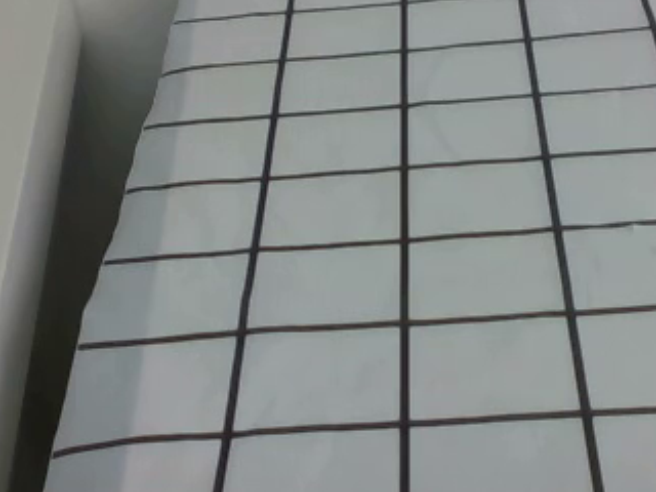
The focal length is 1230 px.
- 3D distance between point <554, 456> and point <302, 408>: 73mm.
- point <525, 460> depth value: 328mm.
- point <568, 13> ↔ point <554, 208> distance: 133mm.
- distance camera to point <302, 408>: 353mm.
